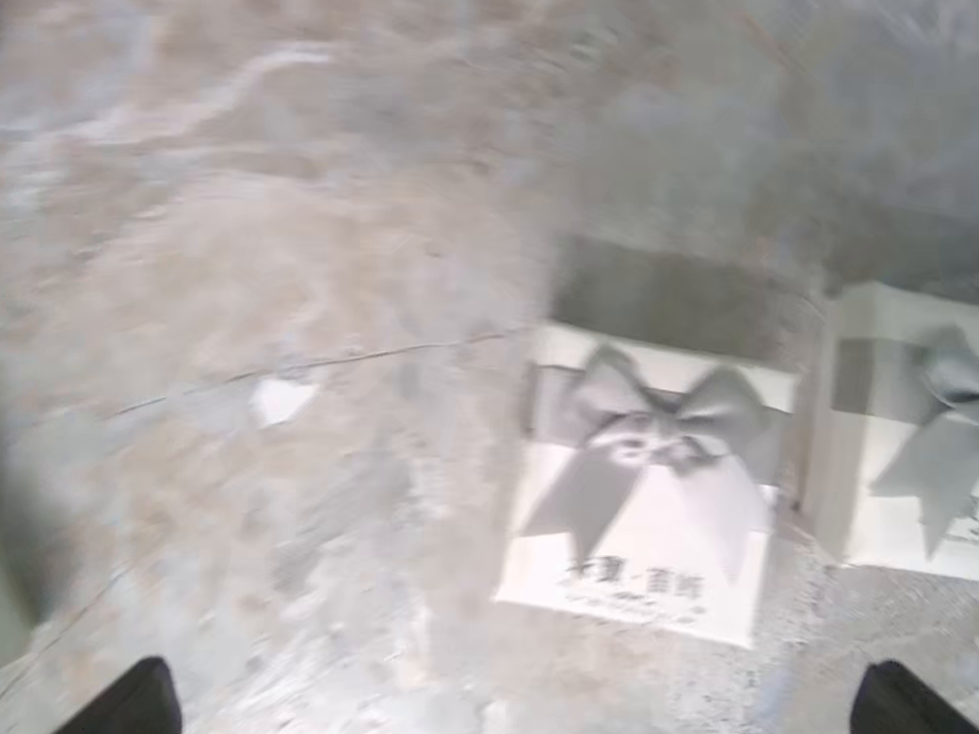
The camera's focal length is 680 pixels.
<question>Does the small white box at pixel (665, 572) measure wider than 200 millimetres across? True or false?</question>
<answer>False</answer>
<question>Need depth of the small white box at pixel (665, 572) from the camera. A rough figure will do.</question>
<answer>About 186 millimetres</answer>
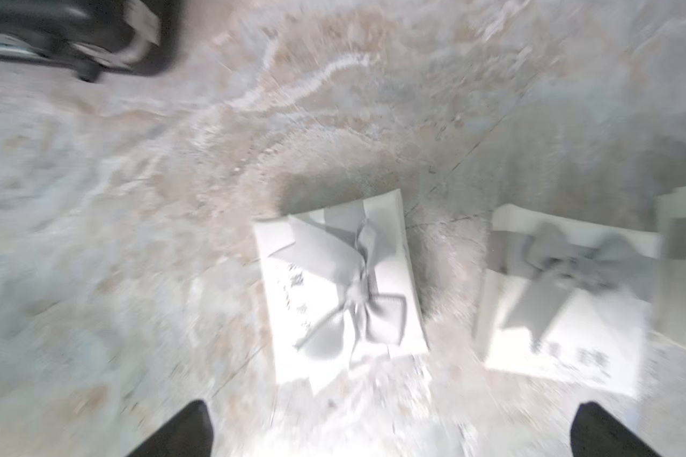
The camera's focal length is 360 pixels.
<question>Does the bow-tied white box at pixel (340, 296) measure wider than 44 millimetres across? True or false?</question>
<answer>True</answer>
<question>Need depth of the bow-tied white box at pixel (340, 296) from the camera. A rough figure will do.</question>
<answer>About 180 millimetres</answer>
